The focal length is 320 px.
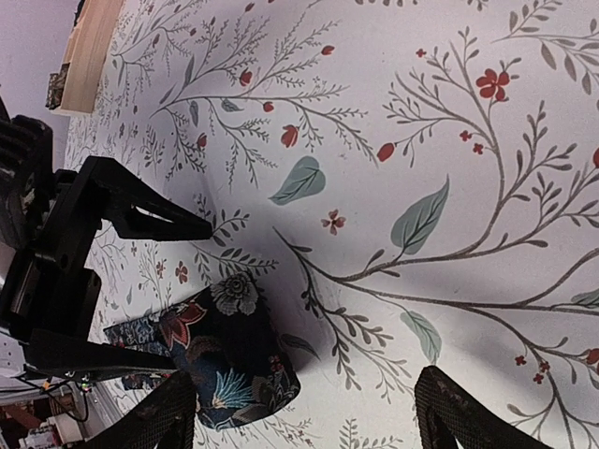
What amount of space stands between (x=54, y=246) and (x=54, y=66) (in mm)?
693

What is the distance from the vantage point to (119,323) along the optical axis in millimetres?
314

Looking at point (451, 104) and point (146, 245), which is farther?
point (146, 245)

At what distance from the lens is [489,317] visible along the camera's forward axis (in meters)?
0.097

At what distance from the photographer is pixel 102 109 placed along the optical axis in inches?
14.40

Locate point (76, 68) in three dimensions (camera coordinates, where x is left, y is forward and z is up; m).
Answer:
(0.338, 0.360, 0.232)

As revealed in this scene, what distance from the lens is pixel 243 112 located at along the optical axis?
0.176m

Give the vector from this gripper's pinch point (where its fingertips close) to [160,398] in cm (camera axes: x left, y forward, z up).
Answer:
(4.0, -2.1, 0.4)

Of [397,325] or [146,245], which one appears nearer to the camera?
[397,325]

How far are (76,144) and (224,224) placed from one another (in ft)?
1.602

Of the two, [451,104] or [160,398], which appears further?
[451,104]

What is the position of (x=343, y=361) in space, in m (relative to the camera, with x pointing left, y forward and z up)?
(-0.019, 0.135, -0.063)

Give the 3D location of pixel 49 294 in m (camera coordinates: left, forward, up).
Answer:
(0.123, 0.120, -0.035)

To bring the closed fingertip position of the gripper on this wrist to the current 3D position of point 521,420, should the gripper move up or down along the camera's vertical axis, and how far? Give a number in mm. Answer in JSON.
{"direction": "down", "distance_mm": 23}

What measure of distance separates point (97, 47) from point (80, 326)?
17.59 inches

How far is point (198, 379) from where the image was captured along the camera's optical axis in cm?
11.2

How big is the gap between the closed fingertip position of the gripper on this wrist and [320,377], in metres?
0.056

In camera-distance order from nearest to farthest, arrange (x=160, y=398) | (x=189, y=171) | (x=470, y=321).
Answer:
1. (x=160, y=398)
2. (x=470, y=321)
3. (x=189, y=171)

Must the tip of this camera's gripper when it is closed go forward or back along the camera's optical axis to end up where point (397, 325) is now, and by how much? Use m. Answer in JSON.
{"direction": "forward", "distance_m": 0.027}

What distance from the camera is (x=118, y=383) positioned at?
343mm

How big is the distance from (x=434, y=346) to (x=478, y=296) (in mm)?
26

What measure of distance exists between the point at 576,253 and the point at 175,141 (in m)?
0.248

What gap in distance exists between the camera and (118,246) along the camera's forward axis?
0.305 meters

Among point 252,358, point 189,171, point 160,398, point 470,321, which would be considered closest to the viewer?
point 160,398

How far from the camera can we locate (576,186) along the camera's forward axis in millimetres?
78

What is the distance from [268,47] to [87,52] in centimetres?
39.8

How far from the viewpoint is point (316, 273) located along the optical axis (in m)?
0.145
